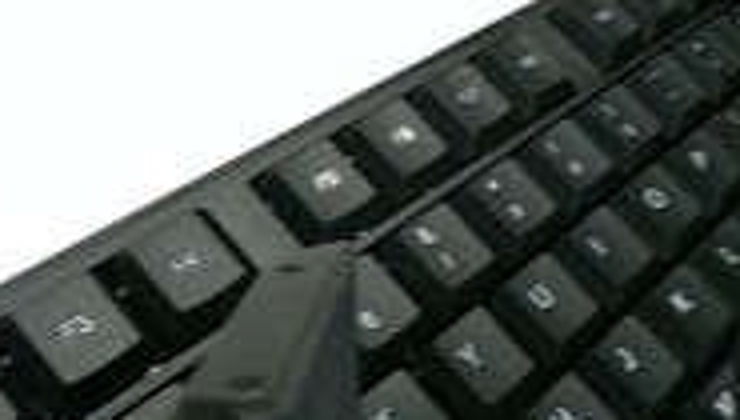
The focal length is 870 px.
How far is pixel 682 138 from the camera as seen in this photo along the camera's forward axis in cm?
19.2

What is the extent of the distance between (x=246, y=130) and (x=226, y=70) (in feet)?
0.054

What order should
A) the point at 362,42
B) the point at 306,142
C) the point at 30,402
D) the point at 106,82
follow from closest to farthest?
the point at 30,402
the point at 306,142
the point at 106,82
the point at 362,42

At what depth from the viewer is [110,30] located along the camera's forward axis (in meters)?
0.195

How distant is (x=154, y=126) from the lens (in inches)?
7.21

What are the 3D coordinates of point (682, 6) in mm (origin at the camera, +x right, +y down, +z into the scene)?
(79, -51, 213)

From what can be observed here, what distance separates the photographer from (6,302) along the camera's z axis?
13.3 cm

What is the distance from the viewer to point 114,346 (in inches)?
5.13

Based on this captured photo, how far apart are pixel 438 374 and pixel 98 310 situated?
0.053 meters

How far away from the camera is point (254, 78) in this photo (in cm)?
19.6

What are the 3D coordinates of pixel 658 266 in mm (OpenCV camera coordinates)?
(57, 11, 167)

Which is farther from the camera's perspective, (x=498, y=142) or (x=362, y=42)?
(x=362, y=42)

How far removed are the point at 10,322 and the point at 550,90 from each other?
111 mm

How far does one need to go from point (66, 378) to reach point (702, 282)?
0.114 meters

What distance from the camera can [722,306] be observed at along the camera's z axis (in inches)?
6.38

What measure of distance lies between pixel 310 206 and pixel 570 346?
0.052 m

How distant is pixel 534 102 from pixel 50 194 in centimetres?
9.5

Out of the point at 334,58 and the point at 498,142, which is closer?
the point at 498,142

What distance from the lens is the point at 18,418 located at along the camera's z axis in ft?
0.402

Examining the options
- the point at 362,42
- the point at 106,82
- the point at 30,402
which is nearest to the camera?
the point at 30,402

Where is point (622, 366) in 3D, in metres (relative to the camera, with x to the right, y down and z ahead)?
(0.045, 0.028, 0.149)

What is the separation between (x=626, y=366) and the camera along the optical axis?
14.9 cm
